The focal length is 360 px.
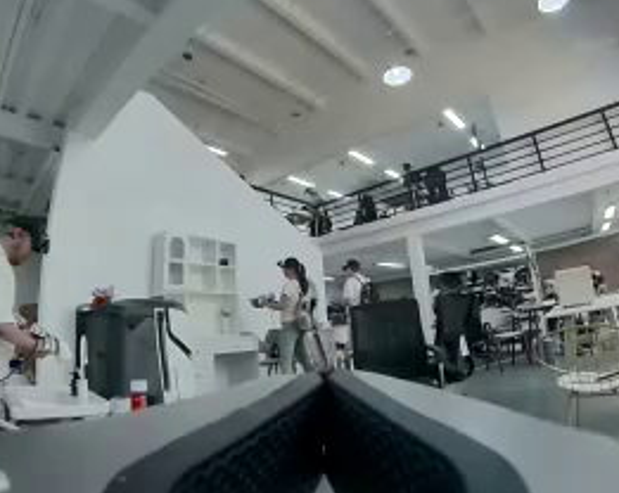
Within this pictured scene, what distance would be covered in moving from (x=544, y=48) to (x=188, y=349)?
672.0cm

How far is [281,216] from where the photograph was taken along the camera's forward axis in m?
5.21

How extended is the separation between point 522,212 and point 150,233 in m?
5.73

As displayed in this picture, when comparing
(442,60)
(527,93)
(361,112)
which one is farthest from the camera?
(361,112)

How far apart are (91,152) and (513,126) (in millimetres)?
5930

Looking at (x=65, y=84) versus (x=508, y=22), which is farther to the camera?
(x=508, y=22)

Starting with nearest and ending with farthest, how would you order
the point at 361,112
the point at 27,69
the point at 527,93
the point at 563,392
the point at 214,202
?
the point at 27,69
the point at 563,392
the point at 214,202
the point at 527,93
the point at 361,112

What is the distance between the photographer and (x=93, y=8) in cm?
154.5

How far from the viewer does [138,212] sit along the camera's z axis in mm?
3511

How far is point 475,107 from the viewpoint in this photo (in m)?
6.06

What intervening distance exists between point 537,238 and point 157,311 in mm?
7493

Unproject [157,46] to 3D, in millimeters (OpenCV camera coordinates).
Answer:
(-808, -1022, 1617)

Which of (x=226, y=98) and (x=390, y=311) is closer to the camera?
(x=390, y=311)

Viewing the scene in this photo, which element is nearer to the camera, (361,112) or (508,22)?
(508,22)

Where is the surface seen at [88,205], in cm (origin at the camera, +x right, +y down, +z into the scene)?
(-172.1, -28.5, 255.6)

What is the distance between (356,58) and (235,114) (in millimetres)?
2871

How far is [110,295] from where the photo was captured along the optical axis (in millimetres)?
2197

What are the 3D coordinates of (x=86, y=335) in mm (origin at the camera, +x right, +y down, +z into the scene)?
(-1498, 630, 2228)

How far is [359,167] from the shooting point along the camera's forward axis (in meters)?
8.66

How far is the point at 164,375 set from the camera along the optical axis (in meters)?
2.27

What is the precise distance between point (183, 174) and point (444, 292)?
310.8cm

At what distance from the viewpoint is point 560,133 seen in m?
4.70

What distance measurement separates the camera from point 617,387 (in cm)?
111.0
